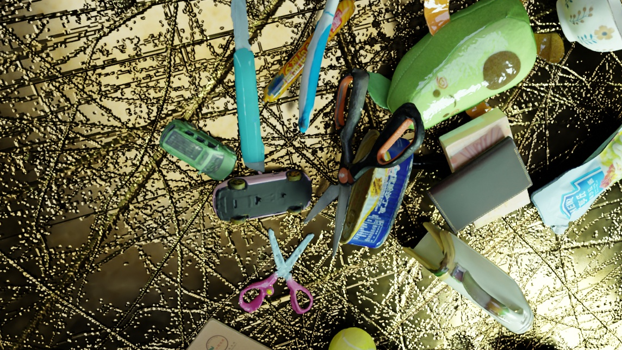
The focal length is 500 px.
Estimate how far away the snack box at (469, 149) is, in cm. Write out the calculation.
Edges: (467, 110), (509, 213)
Physical size ≈ 14.5 cm
Size in pixels = √((509 − 467)² + (213 − 110)²) = 111 px
Depth = focal length × physical size ÷ size in pixels = 500 × 14.5 ÷ 111 = 65.3 cm
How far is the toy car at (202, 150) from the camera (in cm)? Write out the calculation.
Edges: (164, 129), (232, 169)
Physical size ≈ 9.3 cm
Size in pixels = √((232 − 164)² + (169 − 129)²) = 79 px
Depth = focal length × physical size ÷ size in pixels = 500 × 9.3 ÷ 79 = 58.9 cm
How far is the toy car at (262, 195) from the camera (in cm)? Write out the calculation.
Edges: (212, 204), (311, 187)
Physical size ≈ 12.3 cm
Size in pixels = √((311 − 212)² + (204 − 187)²) = 100 px
Depth = focal length × physical size ÷ size in pixels = 500 × 12.3 ÷ 100 = 61.5 cm
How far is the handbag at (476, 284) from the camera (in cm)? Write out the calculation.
Edges: (420, 240), (533, 323)
Physical size ≈ 17.7 cm
Size in pixels = √((533 − 420)² + (323 − 240)²) = 140 px
Depth = focal length × physical size ÷ size in pixels = 500 × 17.7 ÷ 140 = 63.2 cm
